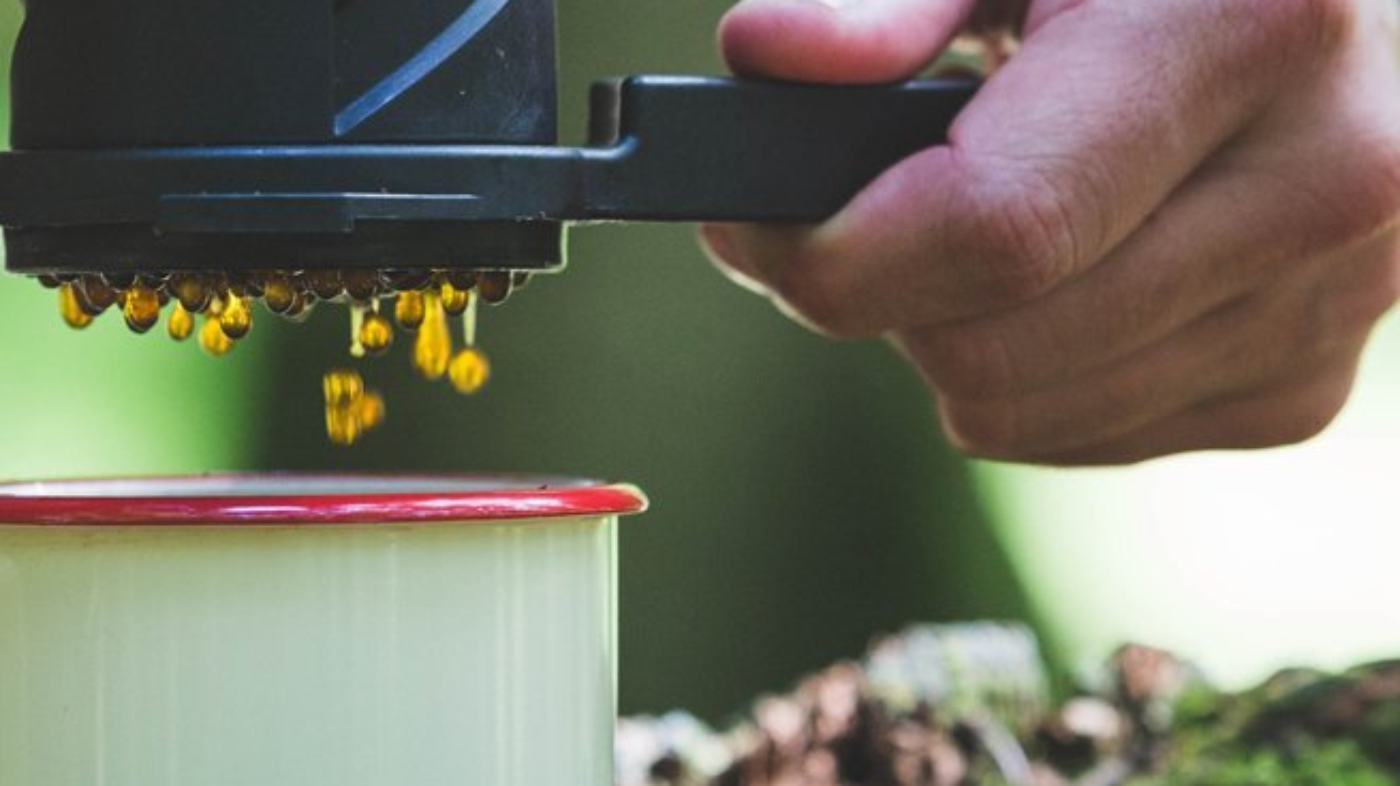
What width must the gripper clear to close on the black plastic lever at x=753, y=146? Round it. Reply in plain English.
Side to side, the width of the black plastic lever at x=753, y=146 is about 2 centimetres.

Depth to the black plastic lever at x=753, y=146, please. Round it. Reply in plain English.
The range from the camera to the black plastic lever at x=753, y=146 is 58 centimetres.

